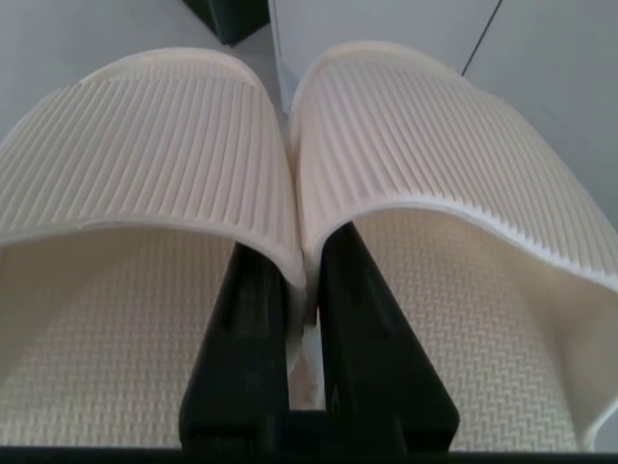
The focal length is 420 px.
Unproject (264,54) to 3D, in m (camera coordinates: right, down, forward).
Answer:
(-0.095, -0.374, 0.886)

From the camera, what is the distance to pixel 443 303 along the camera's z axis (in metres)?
0.147

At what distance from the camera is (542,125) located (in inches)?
14.15

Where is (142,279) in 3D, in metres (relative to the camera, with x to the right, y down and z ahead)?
(-0.058, 0.016, 0.141)

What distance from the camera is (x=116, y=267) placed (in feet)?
0.462

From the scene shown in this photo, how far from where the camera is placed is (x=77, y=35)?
0.973 meters

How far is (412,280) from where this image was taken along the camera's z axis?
15.2 cm

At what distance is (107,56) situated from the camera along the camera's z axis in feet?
3.121

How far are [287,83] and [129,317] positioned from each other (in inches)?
23.16

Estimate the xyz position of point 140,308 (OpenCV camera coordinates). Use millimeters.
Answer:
(-56, 25, 135)

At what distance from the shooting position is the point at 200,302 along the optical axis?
140 millimetres

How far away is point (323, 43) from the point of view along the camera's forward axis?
0.509 meters

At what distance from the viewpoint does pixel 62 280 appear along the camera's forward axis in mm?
127
